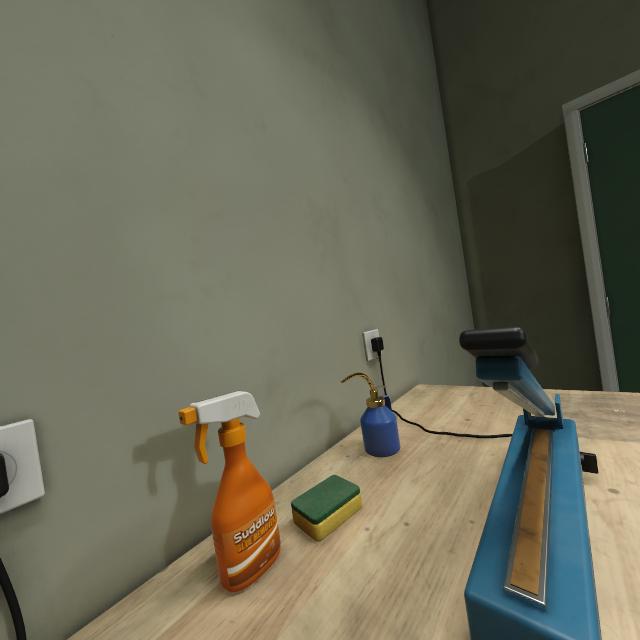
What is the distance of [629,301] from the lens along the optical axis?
51.77 inches

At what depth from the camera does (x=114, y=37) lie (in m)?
0.41

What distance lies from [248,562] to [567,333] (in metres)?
1.89

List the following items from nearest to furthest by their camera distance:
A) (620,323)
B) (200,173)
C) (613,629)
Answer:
(613,629) → (200,173) → (620,323)

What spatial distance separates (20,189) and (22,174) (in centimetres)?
1.8

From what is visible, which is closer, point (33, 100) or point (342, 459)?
point (33, 100)

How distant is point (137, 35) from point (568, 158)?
1.92 metres

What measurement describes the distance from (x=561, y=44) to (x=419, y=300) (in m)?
1.57

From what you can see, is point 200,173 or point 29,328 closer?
point 29,328

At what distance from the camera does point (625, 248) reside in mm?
1306

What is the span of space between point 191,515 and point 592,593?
17.94 inches

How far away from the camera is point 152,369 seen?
1.322 ft

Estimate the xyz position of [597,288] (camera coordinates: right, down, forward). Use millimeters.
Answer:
(1334, -151, 1368)

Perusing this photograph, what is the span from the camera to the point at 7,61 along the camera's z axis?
0.33m

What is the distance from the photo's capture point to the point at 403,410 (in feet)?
2.71

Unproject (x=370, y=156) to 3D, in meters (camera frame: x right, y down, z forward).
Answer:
(0.176, -0.568, 0.989)

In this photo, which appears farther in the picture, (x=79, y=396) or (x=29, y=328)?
(x=79, y=396)

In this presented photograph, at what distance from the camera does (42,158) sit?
339 mm

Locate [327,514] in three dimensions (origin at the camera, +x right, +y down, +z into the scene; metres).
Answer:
(0.010, 0.272, 0.398)

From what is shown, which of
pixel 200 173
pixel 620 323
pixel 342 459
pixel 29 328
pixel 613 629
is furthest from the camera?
pixel 620 323

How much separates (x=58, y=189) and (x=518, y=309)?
2.00 m

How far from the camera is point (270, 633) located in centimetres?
28.3

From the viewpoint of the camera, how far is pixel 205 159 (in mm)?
503
